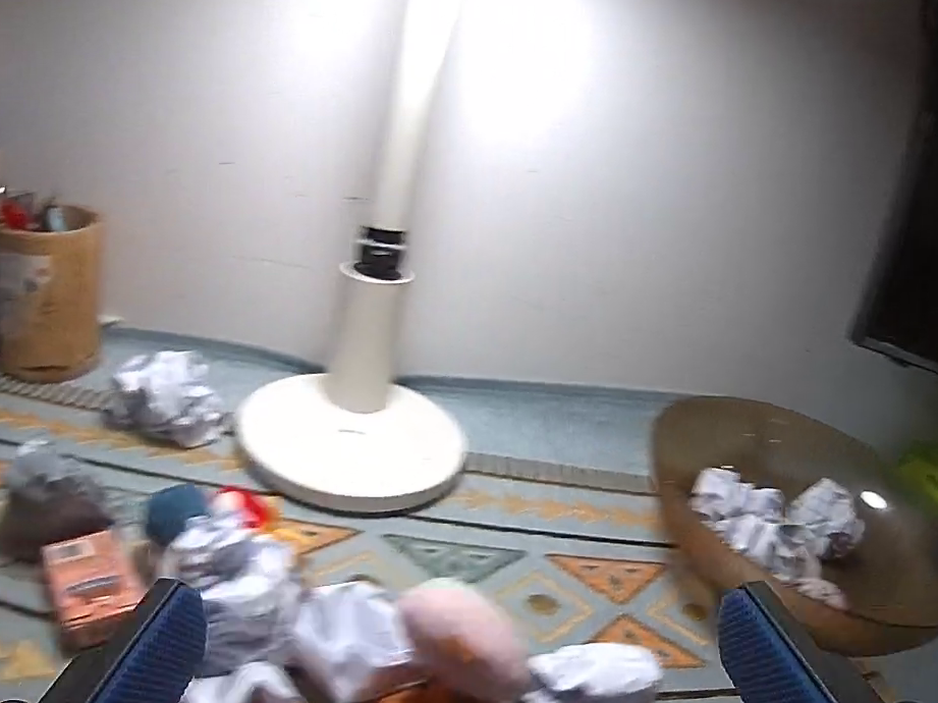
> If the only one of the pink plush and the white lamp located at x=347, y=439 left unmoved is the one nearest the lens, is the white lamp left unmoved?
no
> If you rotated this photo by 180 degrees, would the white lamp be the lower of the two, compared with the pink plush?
yes
